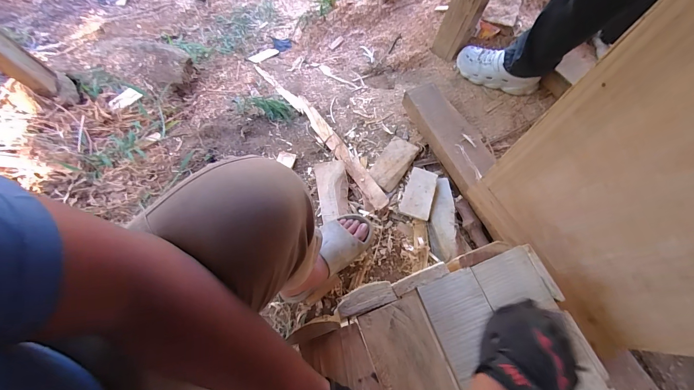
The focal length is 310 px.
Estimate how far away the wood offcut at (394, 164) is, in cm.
94.8
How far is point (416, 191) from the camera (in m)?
0.884
